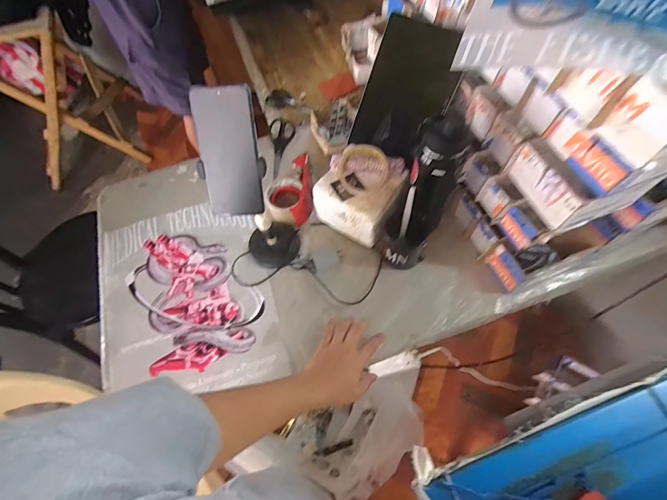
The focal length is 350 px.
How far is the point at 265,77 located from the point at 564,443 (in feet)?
3.59

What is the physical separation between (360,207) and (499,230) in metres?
0.26

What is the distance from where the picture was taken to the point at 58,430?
0.19 metres

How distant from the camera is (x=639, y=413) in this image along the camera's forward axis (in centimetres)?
40.9

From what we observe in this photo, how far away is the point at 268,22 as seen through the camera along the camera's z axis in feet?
4.14

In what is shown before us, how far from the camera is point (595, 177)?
0.47 meters

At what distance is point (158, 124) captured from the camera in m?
2.23

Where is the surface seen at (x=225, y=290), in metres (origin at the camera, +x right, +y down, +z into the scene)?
(-0.221, 0.082, 0.724)

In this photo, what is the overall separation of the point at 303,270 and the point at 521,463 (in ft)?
1.55

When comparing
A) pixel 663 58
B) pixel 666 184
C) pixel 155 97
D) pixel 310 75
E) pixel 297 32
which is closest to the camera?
pixel 663 58

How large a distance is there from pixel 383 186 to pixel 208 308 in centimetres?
41.7

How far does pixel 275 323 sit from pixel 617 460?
0.52 meters

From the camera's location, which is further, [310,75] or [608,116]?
[310,75]

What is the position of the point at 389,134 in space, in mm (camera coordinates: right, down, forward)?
(118, -244, 753)

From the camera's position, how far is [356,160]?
66.6 cm

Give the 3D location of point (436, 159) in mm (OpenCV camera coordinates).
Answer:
(165, -146, 572)

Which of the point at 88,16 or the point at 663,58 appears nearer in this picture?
the point at 663,58

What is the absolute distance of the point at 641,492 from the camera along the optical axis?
0.37 metres

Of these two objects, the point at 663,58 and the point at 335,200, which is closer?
the point at 663,58

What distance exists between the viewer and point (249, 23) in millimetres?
1275

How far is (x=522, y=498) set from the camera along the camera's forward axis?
37.7 centimetres

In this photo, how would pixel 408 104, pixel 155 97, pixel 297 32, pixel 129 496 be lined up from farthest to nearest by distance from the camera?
pixel 155 97 > pixel 297 32 > pixel 408 104 > pixel 129 496

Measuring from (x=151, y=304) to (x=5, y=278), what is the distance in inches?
28.77
